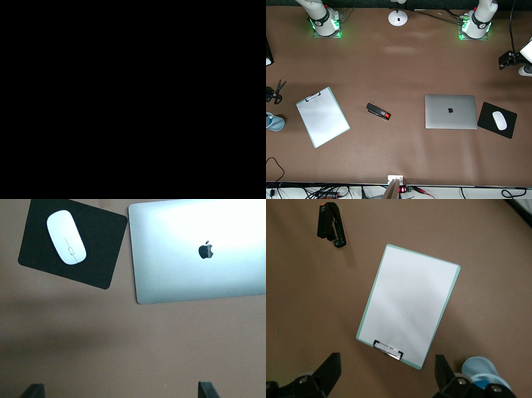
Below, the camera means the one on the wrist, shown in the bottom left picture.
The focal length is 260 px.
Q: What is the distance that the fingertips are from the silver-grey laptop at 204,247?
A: Around 43.1 cm.
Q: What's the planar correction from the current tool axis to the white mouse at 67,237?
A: Left 13.7 cm / up 13.7 cm.
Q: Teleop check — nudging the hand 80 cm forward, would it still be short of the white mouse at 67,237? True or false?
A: False.
